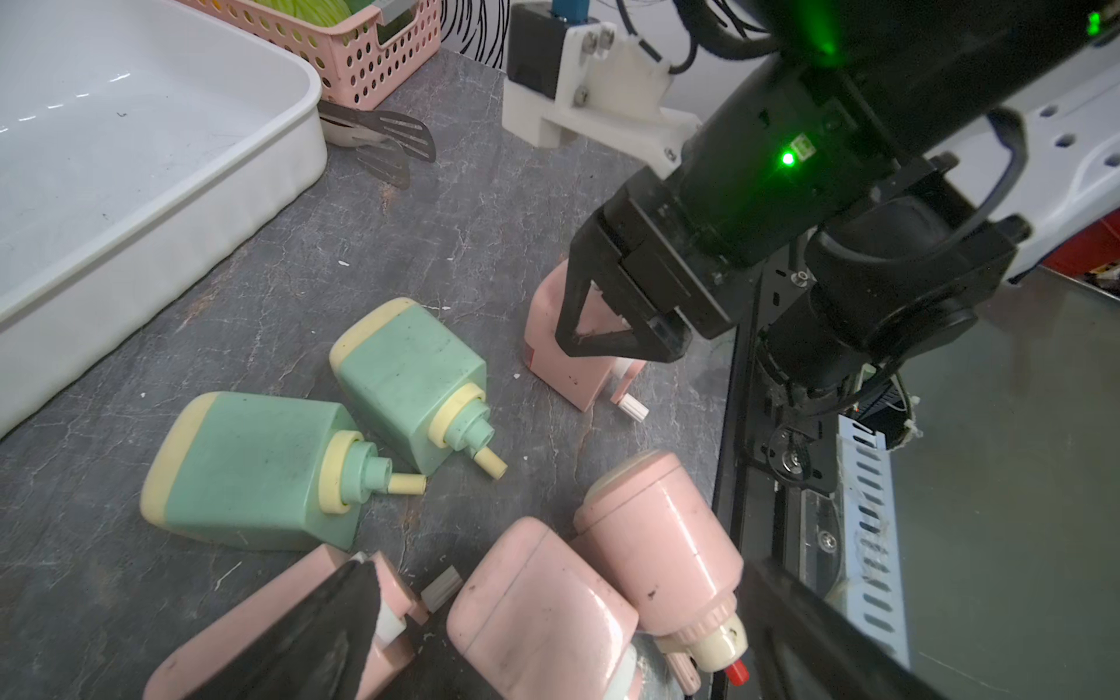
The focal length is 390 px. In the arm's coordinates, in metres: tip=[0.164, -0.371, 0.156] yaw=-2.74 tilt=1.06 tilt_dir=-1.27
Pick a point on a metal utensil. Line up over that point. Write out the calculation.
Metal utensil: pixel (384, 144)
Going straight down, the gripper lands at: (524, 594)
Gap right in the image ≈ -0.134 m
Gap up in the image ≈ 0.331 m
Image right, in the arm's axes = (cos(yaw), sin(yaw)) = (cos(-2.74), sin(-2.74)) = (-0.920, -0.391)
Image up, in the arm's axes = (-sin(yaw), cos(yaw)) = (0.391, -0.920)
Move = gap right * image right + gap up * image up = -0.134 * (-0.920, -0.391) + 0.331 * (0.391, -0.920) = (0.253, -0.252) m
Goal = tip + move = (0.164, -0.371) + (0.253, -0.252) = (0.417, -0.623) m
Distance to move = sqrt(0.253^2 + (-0.252)^2) = 0.357 m
Lined up already (within 0.02 m)? 0.357 >= 0.02, so no
